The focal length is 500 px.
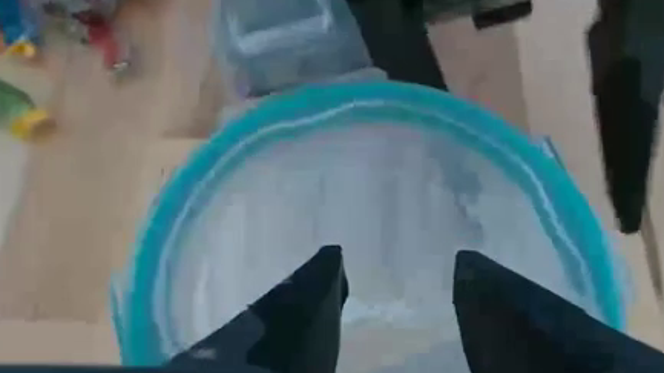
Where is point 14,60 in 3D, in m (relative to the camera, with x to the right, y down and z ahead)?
(-0.129, -0.051, 0.204)

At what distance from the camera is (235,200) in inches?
5.65

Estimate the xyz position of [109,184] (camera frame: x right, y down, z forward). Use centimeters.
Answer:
(-8.2, -0.1, 18.5)

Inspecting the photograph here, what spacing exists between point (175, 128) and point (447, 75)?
0.364 ft

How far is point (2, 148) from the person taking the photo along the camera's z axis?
190mm

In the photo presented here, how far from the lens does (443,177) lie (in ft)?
0.45

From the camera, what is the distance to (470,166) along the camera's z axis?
0.13m

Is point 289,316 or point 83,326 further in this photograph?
point 83,326

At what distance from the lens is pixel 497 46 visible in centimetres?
21.0

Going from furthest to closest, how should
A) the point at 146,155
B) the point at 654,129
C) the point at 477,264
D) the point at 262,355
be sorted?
the point at 146,155
the point at 654,129
the point at 477,264
the point at 262,355

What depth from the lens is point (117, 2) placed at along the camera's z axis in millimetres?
217

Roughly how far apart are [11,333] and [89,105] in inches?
3.44

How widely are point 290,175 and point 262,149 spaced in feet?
0.04

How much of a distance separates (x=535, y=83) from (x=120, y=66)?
171 millimetres

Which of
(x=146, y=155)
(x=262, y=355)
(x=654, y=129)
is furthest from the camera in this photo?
(x=146, y=155)

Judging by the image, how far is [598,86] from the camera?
14.8 cm

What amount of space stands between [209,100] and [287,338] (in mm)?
150

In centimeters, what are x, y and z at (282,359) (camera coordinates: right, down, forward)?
(-0.6, 2.2, 6.2)

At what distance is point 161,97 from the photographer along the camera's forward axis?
0.20 metres

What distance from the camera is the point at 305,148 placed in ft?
0.48

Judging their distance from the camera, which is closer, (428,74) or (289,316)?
(289,316)
